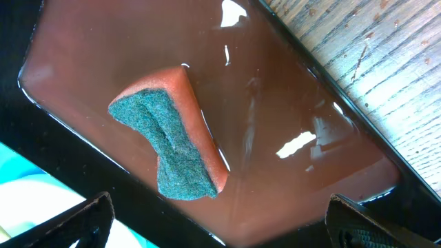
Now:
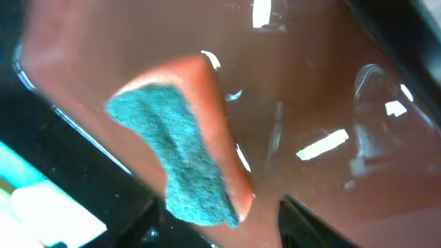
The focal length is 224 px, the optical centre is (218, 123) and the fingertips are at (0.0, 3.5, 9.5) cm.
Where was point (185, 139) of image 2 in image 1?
[172, 129]
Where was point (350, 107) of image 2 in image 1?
[305, 106]
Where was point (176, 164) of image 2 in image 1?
[165, 149]
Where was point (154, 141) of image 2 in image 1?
[149, 132]
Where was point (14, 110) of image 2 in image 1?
[19, 121]
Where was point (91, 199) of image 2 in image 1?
[91, 192]
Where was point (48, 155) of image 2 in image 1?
[51, 157]
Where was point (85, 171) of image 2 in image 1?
[84, 169]
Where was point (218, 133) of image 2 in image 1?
[196, 123]
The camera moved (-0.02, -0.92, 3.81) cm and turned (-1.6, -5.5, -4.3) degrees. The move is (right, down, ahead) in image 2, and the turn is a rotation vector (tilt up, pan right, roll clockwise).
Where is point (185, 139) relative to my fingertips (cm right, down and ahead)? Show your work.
Same point in image 1: (172, 129)
Lens distortion: small
Corrected for the turn = (172, 129) rotated by (1.6, 5.5, 4.3) degrees = (194, 120)
Shift in y = 120 − 139 = -19 px
Pixels from centre = 120 − 123 = -3 px
Depth = (focal length × move down − pixels from centre × move ahead) ÷ shift = (224 × (-0.92) − (-3) × 3.81) ÷ (-19) = (-206.08 − (-11.43)) ÷ (-19) = -194.65 ÷ (-19) = 10.2 cm
Right of the camera = (x − centre x) × depth ÷ focal length = (185 − 218) × 10.2 ÷ 224 = -1.5 cm
Down from the camera = (y − centre y) × depth ÷ focal length = (139 − 123) × 10.2 ÷ 224 = 0.7 cm
From the fingertips = (right, down, depth) − fingertips = (-1.5, 0.7, 10.2) − (0.0, 3.5, 9.5) = (-1.5, -2.8, 0.7) cm
Would the fingertips close on that exact spot? no
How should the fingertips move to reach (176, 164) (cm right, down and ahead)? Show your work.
Same point in image 1: (165, 149)
Lens distortion: small
Corrected for the turn = (165, 149) rotated by (1.6, 5.5, 4.3) degrees = (186, 139)
Shift in y = 139 − 164 = -25 px
Pixels from centre = 139 − 123 = 16 px
Depth = (focal length × move down − pixels from centre × move ahead) ÷ shift = (224 × (-0.92) − 16 × 3.81) ÷ (-25) = (-206.08 − 60.96) ÷ (-25) = -267.04 ÷ (-25) = 10.7 cm
Right of the camera = (x − centre x) × depth ÷ focal length = (176 − 218) × 10.7 ÷ 224 = -2.0 cm
Down from the camera = (y − centre y) × depth ÷ focal length = (164 − 123) × 10.7 ÷ 224 = 2.0 cm
From the fingertips = (right, down, depth) − fingertips = (-2.0, 2.0, 10.7) − (0.0, 3.5, 9.5) = (-2.0, -1.5, 1.2) cm
Would the fingertips close on that exact spot? no
